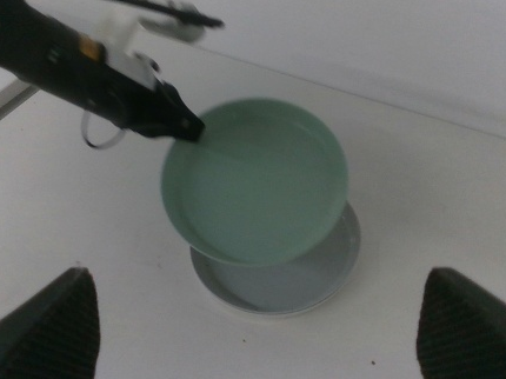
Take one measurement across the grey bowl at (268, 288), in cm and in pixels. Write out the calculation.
Real size: about 16.2 cm
Edge pixels: (209, 290), (359, 250)
Size in the image = sqrt((359 - 209)^2 + (290 - 250)^2) = 155 px
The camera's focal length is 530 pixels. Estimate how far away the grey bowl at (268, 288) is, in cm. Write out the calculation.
Depth = focal length * real size / size in the image = 530 * 16.2 / 155 = 55.4 cm
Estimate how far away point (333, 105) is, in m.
0.746
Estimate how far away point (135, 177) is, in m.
0.690
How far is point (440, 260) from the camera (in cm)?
55.5
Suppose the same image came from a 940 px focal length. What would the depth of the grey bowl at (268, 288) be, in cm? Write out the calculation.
Depth = focal length * real size / size in the image = 940 * 16.2 / 155 = 98.2 cm
